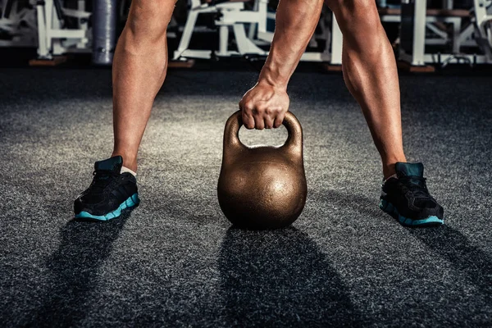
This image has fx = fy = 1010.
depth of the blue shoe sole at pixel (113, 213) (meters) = 2.4
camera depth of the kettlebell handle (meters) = 2.3
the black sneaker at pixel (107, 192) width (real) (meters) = 0.1
